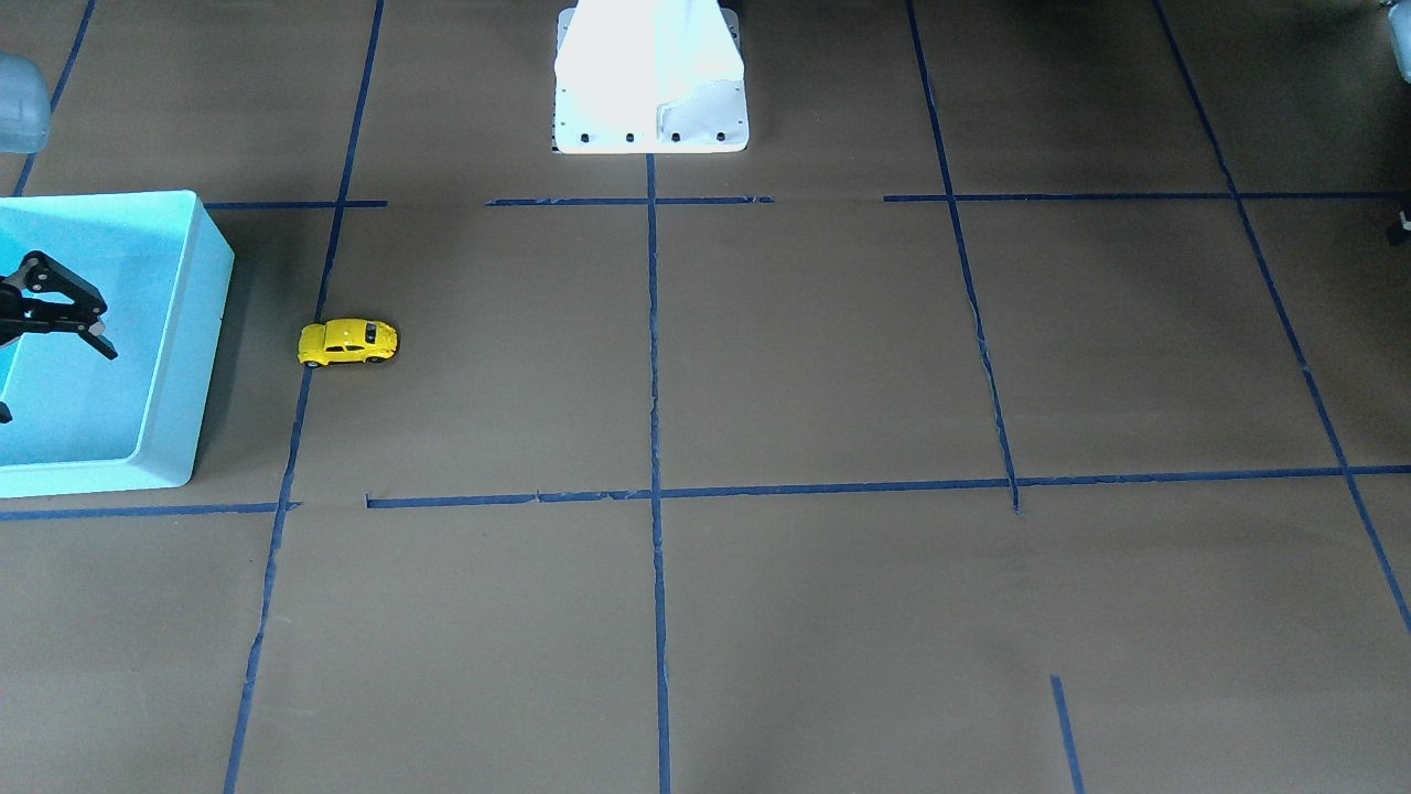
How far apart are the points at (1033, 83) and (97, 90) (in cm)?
130.2
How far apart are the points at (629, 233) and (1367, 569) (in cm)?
92.7
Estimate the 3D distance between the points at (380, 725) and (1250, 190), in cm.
126.7
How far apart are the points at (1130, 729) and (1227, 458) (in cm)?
34.2
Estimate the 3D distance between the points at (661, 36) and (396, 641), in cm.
75.5
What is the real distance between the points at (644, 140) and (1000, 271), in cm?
49.7
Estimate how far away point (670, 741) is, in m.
0.733
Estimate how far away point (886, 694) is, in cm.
75.7
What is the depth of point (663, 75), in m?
0.996
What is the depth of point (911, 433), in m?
0.877
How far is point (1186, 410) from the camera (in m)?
0.906
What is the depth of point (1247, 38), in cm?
118.5
